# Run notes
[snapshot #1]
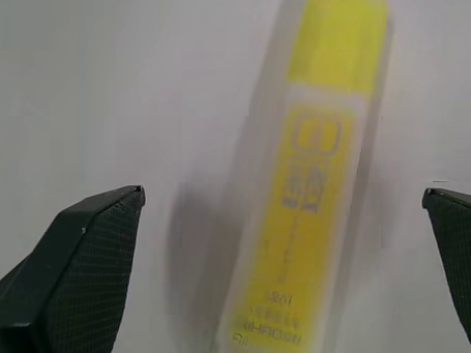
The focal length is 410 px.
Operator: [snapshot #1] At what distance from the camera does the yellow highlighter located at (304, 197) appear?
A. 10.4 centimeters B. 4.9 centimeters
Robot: A.
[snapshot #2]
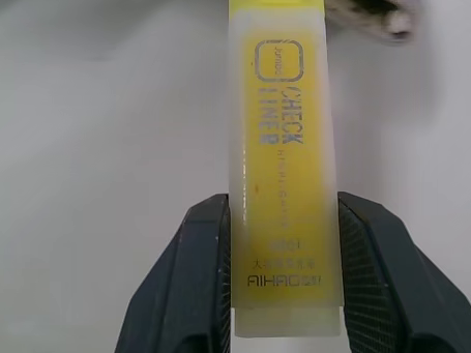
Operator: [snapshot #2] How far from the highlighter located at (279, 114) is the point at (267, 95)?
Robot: 0.6 centimeters.
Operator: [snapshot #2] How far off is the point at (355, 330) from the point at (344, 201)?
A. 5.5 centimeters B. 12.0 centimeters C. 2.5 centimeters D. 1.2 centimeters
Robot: C.
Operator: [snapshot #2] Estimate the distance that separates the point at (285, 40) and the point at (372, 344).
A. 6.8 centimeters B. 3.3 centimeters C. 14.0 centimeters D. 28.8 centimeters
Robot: A.
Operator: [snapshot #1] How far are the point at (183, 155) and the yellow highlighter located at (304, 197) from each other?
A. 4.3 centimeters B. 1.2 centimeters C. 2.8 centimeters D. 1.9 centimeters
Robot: A.
